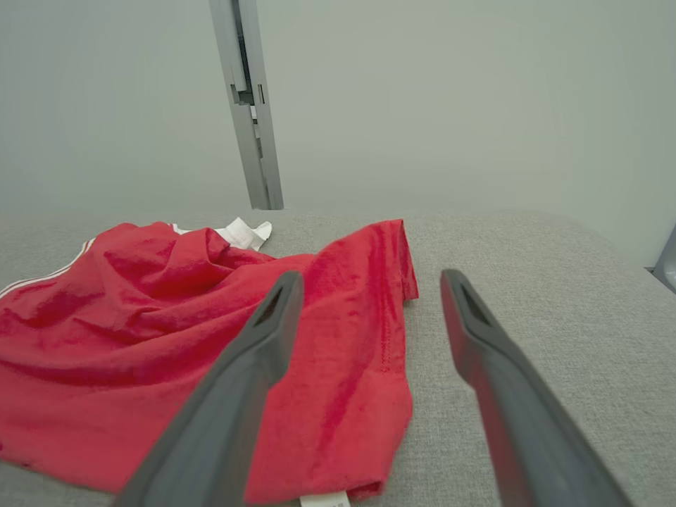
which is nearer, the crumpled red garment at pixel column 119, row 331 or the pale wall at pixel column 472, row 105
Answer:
crumpled red garment
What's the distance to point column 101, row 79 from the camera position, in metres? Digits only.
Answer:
0.694
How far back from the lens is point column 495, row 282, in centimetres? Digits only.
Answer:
32.3
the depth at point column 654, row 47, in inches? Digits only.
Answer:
23.0
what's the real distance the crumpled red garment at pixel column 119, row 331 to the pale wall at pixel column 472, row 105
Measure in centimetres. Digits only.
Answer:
68.3
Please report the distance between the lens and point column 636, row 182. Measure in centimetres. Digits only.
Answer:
71.6
